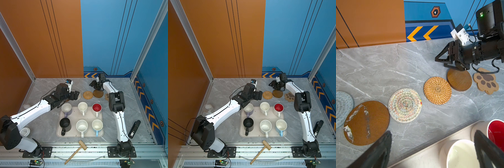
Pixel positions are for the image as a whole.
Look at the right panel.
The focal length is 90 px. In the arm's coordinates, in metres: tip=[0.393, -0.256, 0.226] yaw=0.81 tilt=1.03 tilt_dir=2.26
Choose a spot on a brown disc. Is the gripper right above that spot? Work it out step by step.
Brown disc: pixel (459, 79)
Going straight down, the gripper lands at: (417, 142)
Offset right in the picture ≈ 0.153 m
Offset up in the picture ≈ 0.205 m
Picture right, in the arm's axes = (cos(yaw), sin(yaw)) = (cos(0.81), sin(0.81)) = (0.689, 0.724)
Picture up, in the arm's axes = (-sin(yaw), cos(yaw)) = (-0.724, 0.689)
Move = offset right × picture right + offset up × picture up = 0.153 × (0.689, 0.724) + 0.205 × (-0.724, 0.689) = (-0.043, 0.252) m
Target = tip + move = (0.393, -0.256) + (-0.043, 0.252) = (0.350, -0.004) m
Length of the move = √((-0.043)² + 0.252²) = 0.256 m
Lined up (within 0.02 m)? 0.256 ≥ 0.02, so no
